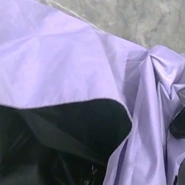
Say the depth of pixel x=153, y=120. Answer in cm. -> Approximately 21.8 cm
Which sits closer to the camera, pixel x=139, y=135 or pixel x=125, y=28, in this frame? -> Pixel x=139, y=135
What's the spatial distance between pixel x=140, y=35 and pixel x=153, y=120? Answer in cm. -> Approximately 14.0 cm
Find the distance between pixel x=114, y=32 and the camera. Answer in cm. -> Approximately 33.3 cm
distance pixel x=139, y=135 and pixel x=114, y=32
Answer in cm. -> Approximately 14.7 cm
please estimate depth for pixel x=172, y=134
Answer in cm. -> Approximately 24.1 cm
